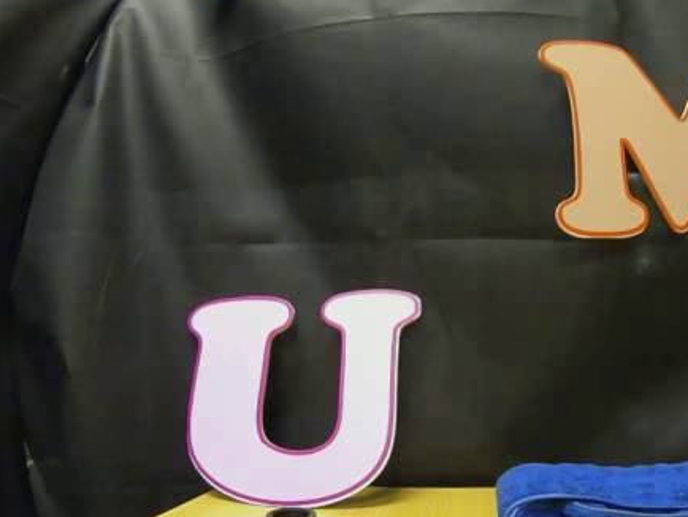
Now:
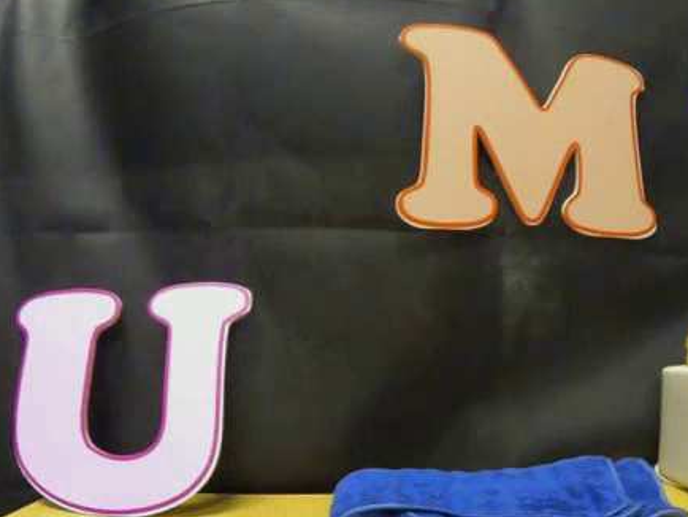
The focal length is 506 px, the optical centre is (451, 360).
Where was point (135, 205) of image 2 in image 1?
[301, 217]
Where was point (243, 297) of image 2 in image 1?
[412, 303]
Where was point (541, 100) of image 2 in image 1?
[678, 111]
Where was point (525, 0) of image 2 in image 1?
[644, 10]
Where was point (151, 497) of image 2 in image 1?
[325, 489]
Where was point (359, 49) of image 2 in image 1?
[499, 66]
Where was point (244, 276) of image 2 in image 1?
[413, 284]
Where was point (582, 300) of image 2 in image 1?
out of view
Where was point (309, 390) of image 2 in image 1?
[477, 390]
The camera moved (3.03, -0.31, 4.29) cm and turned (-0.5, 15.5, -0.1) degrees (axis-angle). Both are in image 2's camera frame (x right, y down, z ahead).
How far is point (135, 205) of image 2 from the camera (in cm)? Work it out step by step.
In image 1: (301, 217)
Lens distortion: too large to triangulate
Depth ≈ 52.8 cm
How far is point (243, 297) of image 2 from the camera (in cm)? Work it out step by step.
In image 1: (412, 303)
Lens distortion: too large to triangulate
Depth ≈ 57.7 cm
